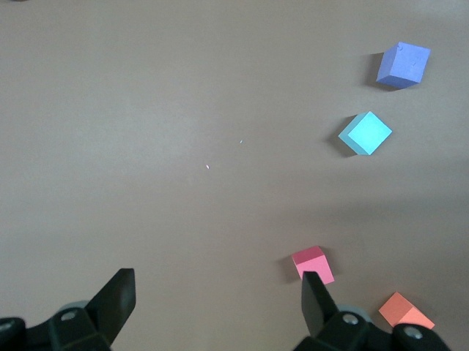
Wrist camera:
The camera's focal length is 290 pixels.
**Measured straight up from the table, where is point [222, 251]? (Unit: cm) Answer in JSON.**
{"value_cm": 0.0}

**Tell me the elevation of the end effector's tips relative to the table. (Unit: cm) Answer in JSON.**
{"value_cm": 45.1}

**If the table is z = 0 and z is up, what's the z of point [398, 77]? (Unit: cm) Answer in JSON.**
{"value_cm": 5.5}

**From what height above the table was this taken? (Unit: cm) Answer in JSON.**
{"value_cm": 60.8}

